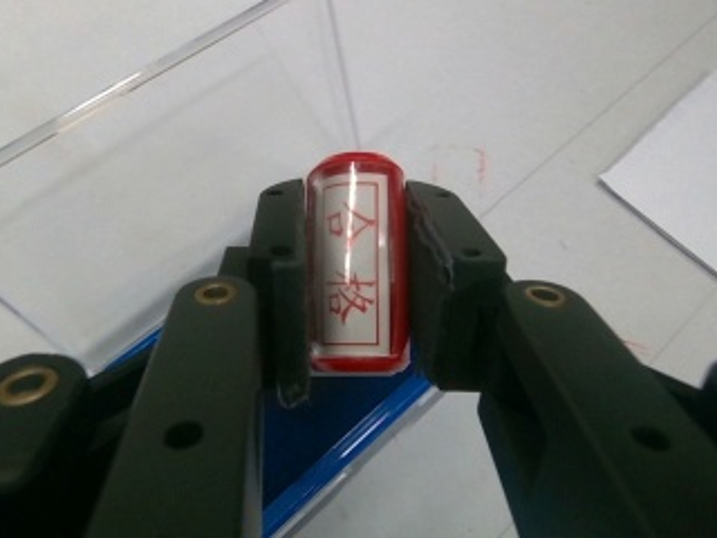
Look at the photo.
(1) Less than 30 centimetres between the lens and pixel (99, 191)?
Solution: yes
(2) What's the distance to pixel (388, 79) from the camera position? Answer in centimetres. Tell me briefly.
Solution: The depth of pixel (388, 79) is 25.6 centimetres.
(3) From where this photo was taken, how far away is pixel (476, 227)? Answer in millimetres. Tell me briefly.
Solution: From the lens, pixel (476, 227) is about 94 millimetres away.
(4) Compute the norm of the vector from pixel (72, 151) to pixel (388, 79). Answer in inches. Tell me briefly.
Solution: A string stretched from pixel (72, 151) to pixel (388, 79) would measure 6.4 inches.
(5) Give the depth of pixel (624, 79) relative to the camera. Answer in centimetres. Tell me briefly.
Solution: Pixel (624, 79) sits 26.8 centimetres from the camera.
